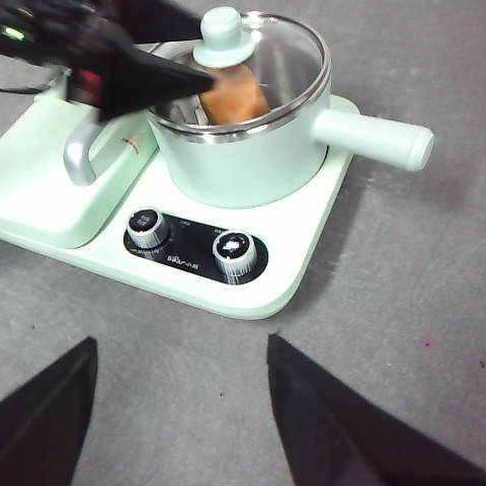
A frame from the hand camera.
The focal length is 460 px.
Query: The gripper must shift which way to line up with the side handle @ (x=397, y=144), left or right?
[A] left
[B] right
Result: [B] right
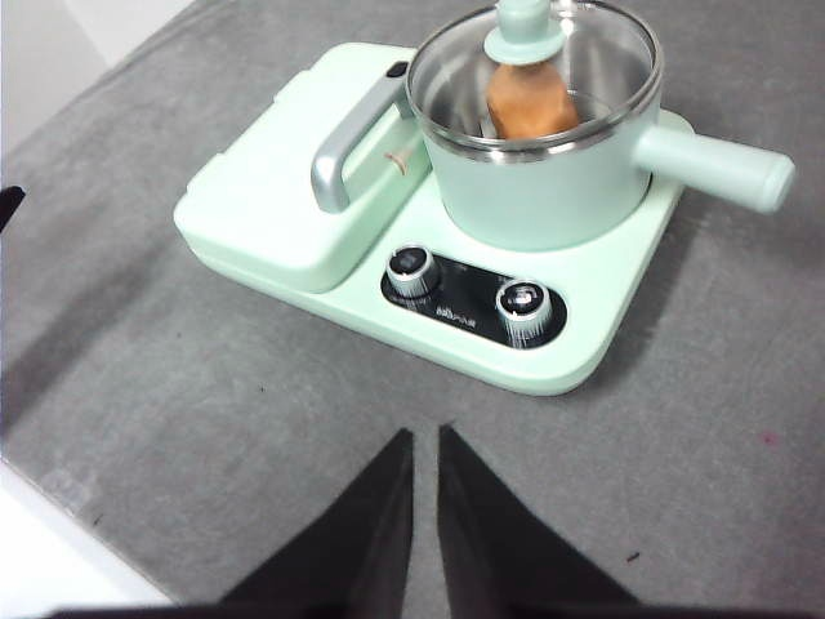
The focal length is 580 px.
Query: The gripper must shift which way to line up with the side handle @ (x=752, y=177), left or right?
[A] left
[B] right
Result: [B] right
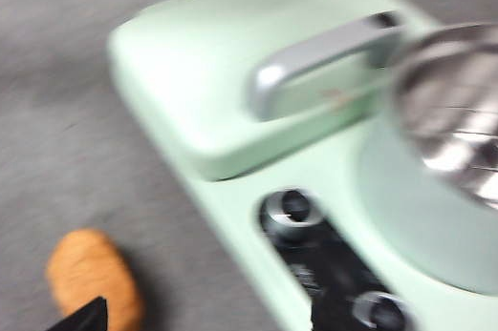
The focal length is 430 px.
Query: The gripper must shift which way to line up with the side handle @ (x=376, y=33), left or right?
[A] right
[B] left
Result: [A] right
